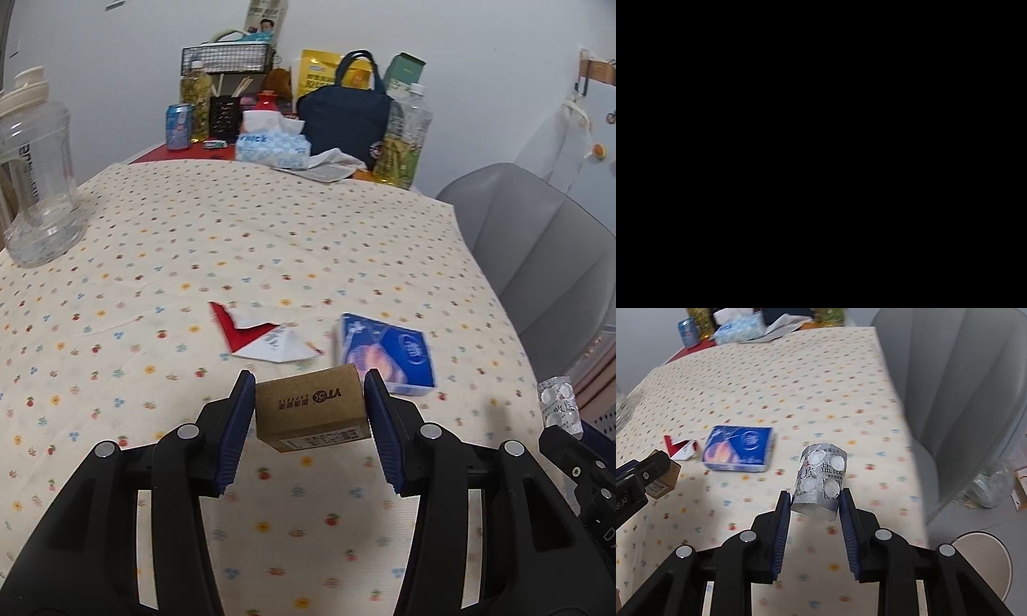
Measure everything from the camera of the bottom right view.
width of the silver blister pack seen at 822,480? A rough figure will do. Spell it out.
three centimetres
Is the silver blister pack seen at 822,480 or the box seen at 663,479 the nearer one?
the silver blister pack
Checking: how far is the grey chair seen at 957,375 from my camera right now? A rough figure will do. Spell it out.
forty-three centimetres
Guess the length of the silver blister pack seen at 822,480. A rough figure will do. Spell it out.
four centimetres
